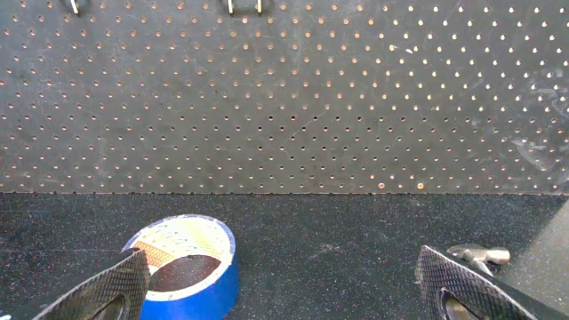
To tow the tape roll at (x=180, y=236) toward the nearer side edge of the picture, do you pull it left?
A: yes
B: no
A: yes
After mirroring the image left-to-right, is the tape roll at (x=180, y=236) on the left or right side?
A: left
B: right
B: right
